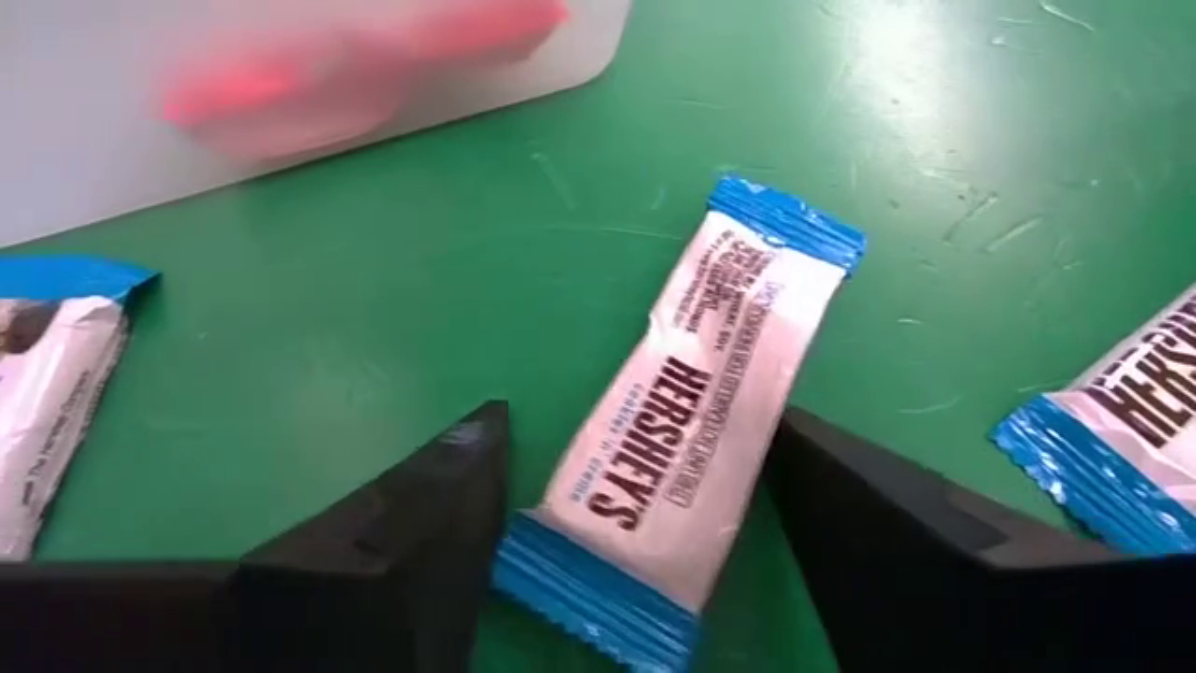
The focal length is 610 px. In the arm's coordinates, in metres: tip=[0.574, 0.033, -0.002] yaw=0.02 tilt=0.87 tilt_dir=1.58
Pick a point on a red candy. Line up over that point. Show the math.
Red candy: pixel (355, 57)
Going straight down, the gripper lands at: (654, 438)
Error right in the image ≈ -0.060 m
Error up in the image ≈ 0.071 m
Image right, in the arm's axes = (cos(yaw), sin(yaw)) = (cos(0.02), sin(0.02)) = (1.000, 0.020)
Image up, in the arm's axes = (-sin(yaw), cos(yaw)) = (-0.020, 1.000)
Move = error right × image right + error up × image up = -0.060 × (1.000, 0.020) + 0.071 × (-0.020, 1.000) = (-0.061, 0.070) m
New position = tip + move = (0.574, 0.033) + (-0.061, 0.070) = (0.513, 0.103) m
Length of the move = √((-0.061)² + 0.070²) = 0.093 m
Lined up before moving (within 0.02 m)? 0.093 ≥ 0.02, so no
